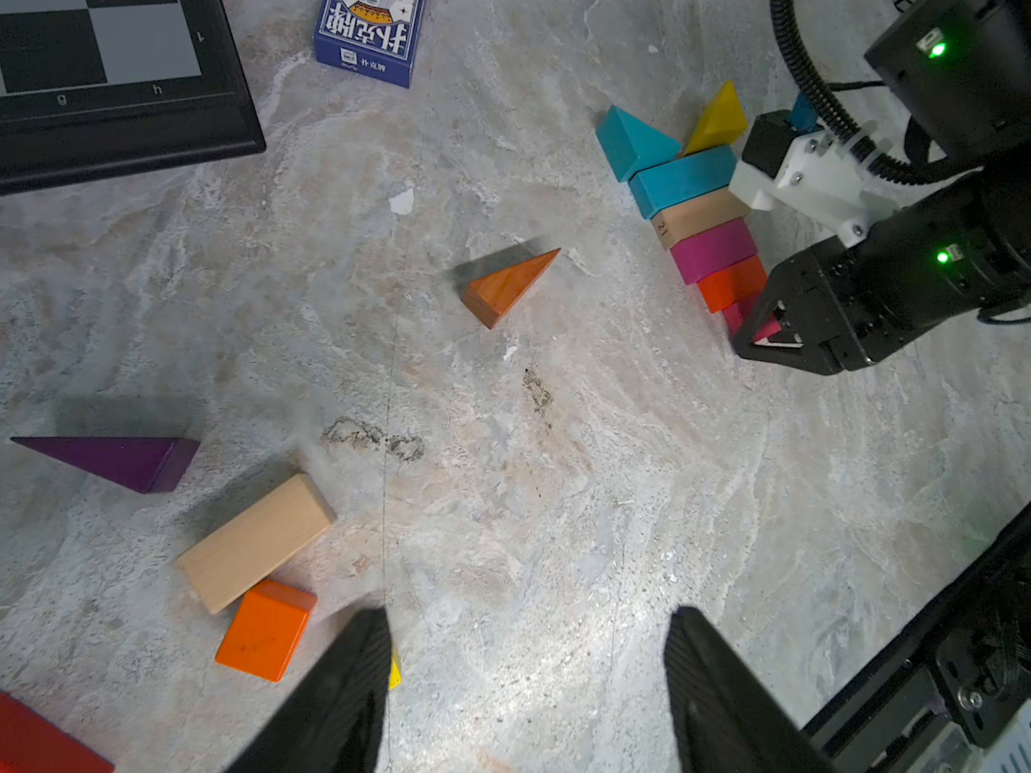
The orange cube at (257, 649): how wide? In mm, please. That'd be about 29 millimetres.
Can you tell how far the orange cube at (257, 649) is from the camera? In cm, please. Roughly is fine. I'd say 21 centimetres.
